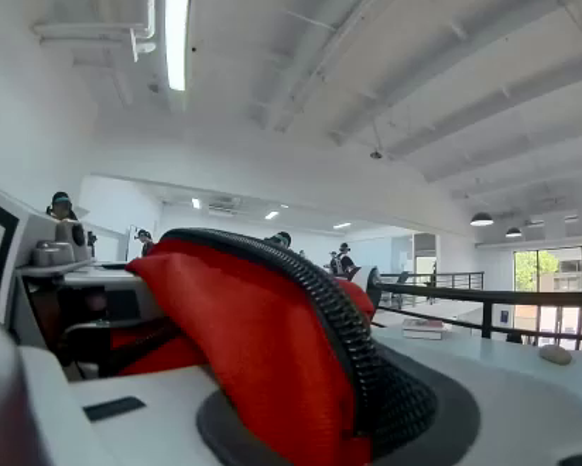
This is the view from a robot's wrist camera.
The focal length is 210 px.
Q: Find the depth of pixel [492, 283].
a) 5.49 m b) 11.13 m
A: a
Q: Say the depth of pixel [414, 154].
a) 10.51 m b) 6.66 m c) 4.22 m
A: c
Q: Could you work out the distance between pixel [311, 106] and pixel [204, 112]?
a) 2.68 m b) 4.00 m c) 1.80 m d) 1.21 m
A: c
